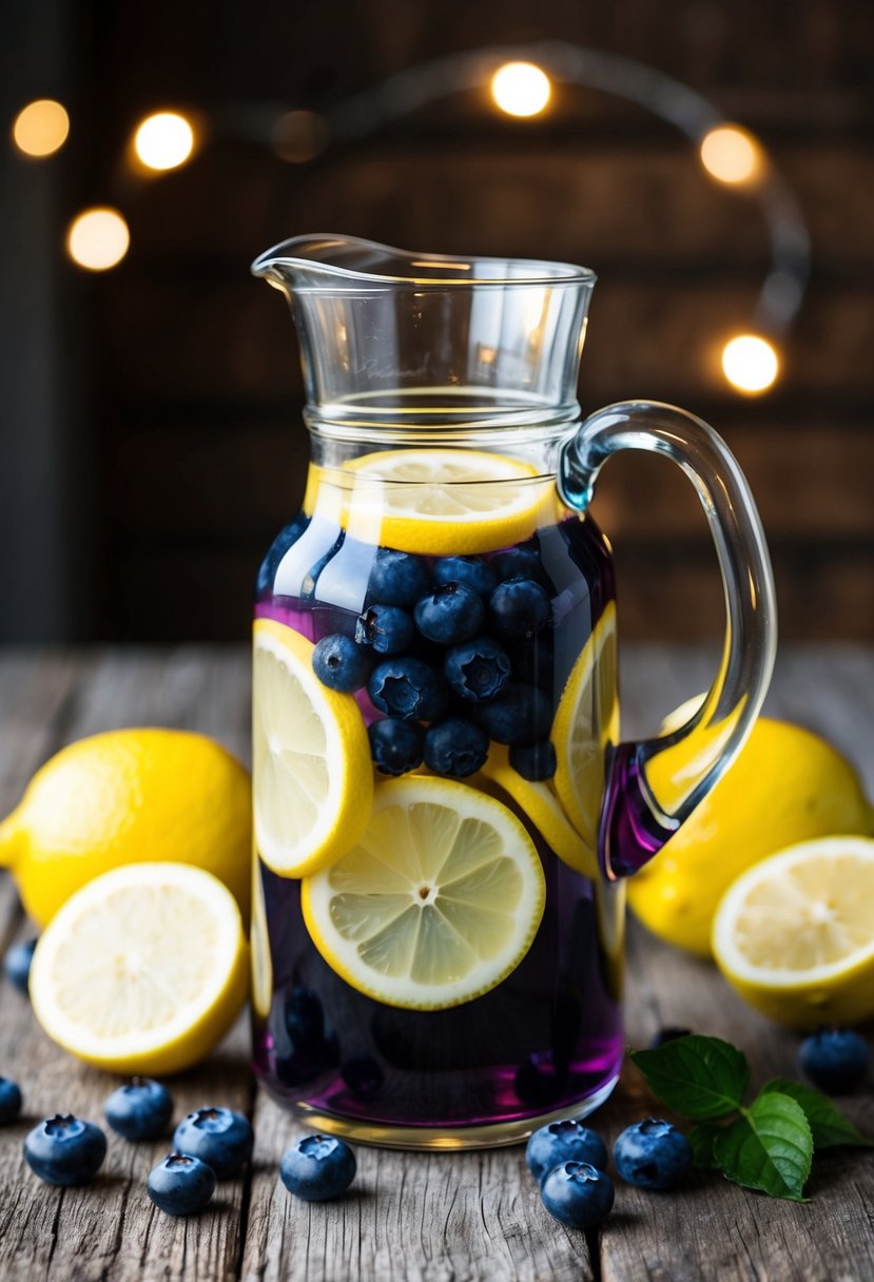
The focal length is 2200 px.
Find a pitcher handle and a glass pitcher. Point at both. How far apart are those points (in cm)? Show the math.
Pitcher handle: at (748, 628), depth ~ 54.9 cm
Glass pitcher: at (464, 702), depth ~ 52.8 cm
Gap across the image ~ 7.3 cm
Depth gap = 54.9 - 52.8 = 2.1 cm
Total distance = sqrt(gap across the image**2 + depth gap**2) = sqrt(7.3**2 + 2.1**2) = 7.6 cm
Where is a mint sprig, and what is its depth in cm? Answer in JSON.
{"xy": [756, 1126], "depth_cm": 54.3}
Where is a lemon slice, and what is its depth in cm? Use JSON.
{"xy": [304, 758], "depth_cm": 54.6}
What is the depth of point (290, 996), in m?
0.560
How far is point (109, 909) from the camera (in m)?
0.599
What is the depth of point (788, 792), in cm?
64.6
